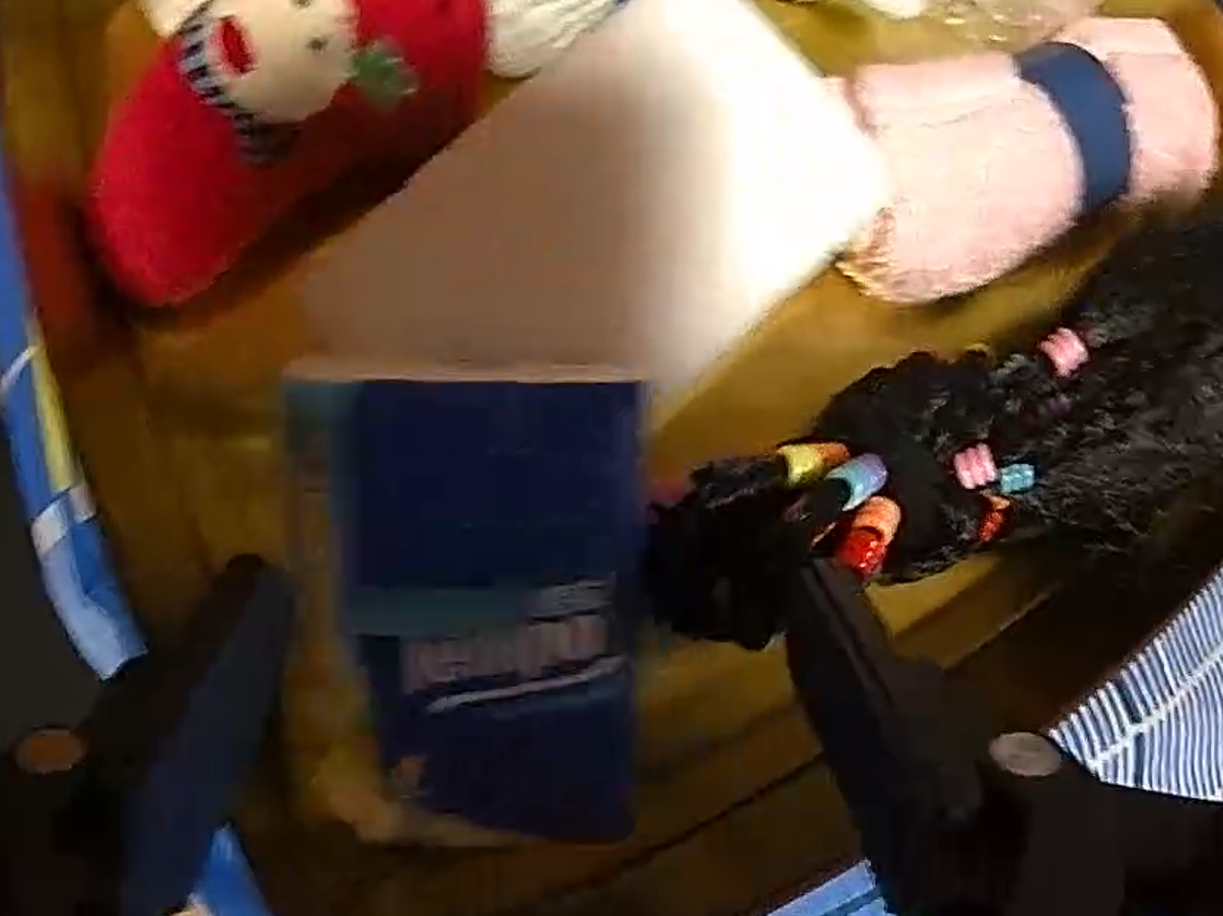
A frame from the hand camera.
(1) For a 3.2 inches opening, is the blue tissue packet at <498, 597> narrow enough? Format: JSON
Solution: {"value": true}
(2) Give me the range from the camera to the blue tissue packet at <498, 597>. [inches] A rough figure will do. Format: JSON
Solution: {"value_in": 5}
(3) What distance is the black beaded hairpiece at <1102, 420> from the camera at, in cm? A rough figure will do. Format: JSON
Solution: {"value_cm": 13}
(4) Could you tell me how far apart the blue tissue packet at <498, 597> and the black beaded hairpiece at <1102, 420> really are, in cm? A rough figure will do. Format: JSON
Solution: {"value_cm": 10}
